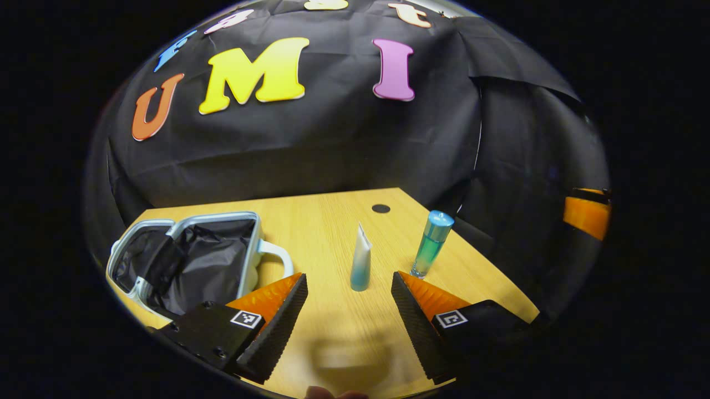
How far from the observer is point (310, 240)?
13.91 inches

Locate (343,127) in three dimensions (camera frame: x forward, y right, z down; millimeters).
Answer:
(475, -33, -248)

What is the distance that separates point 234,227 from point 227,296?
17.6 cm

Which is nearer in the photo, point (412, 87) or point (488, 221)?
point (412, 87)

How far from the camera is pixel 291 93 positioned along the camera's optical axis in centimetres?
38.8

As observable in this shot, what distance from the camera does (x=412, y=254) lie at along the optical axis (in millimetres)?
322

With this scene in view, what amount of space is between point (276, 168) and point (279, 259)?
1.033 ft

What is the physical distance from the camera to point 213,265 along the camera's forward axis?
23.1 centimetres

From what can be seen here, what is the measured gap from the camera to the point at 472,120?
0.519 m

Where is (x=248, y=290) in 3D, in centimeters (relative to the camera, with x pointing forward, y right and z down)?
(18.1, -14.7, 14.0)

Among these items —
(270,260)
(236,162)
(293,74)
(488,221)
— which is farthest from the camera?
(488,221)

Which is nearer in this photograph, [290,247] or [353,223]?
[290,247]

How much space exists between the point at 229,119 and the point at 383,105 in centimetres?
47.3

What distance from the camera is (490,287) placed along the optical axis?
0.212 m

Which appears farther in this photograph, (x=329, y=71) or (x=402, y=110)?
(x=402, y=110)

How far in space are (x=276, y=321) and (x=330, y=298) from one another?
184 millimetres

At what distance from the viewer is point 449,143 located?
55.6cm

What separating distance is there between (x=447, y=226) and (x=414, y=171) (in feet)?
1.474

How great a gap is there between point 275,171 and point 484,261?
23.94 inches

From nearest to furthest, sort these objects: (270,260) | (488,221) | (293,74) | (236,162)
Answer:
(270,260) < (293,74) < (236,162) < (488,221)

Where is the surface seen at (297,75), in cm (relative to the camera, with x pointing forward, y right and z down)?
(36.1, -16.3, -41.1)

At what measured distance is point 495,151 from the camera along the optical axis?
45.6cm

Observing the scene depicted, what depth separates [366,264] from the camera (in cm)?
21.5
